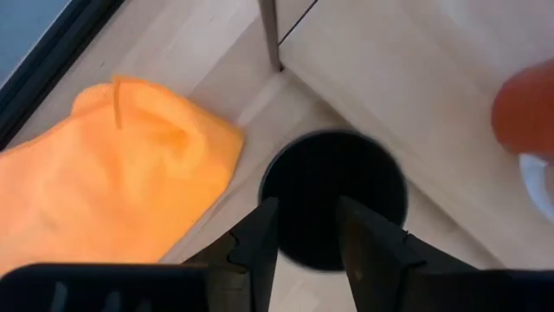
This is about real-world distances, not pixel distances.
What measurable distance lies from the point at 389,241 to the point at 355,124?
0.164m

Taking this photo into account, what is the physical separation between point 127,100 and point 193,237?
0.143 meters

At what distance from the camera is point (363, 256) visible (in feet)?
0.249

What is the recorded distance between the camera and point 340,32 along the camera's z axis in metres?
0.212

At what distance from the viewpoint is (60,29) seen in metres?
0.239

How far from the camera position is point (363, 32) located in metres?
0.213

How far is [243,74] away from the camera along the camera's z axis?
0.260m

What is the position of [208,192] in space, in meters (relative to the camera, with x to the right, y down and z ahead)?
(-0.067, 0.032, 0.262)

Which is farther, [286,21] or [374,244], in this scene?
[286,21]

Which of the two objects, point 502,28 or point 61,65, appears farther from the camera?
point 61,65

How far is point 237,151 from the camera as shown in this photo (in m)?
0.249

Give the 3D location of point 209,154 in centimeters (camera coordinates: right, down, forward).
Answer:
(-5.8, -0.4, 23.4)

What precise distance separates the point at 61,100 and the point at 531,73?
391mm

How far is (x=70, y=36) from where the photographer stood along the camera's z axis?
242 millimetres

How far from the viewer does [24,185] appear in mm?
255

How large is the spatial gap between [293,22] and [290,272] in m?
0.232
